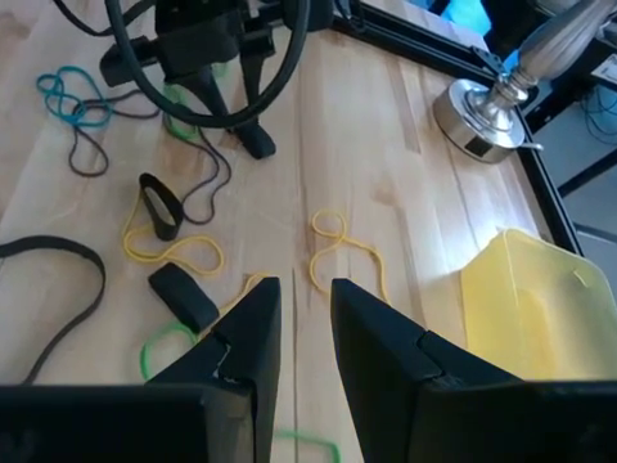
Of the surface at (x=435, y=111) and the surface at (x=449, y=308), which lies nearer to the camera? The surface at (x=449, y=308).
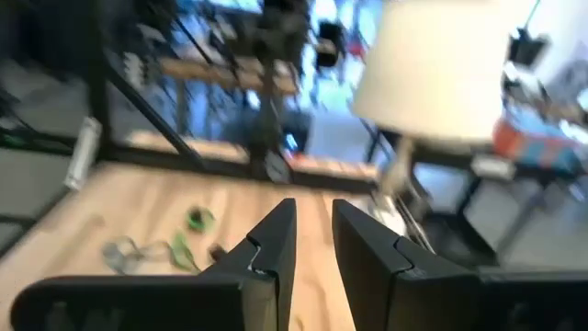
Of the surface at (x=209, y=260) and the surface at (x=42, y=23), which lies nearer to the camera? The surface at (x=209, y=260).
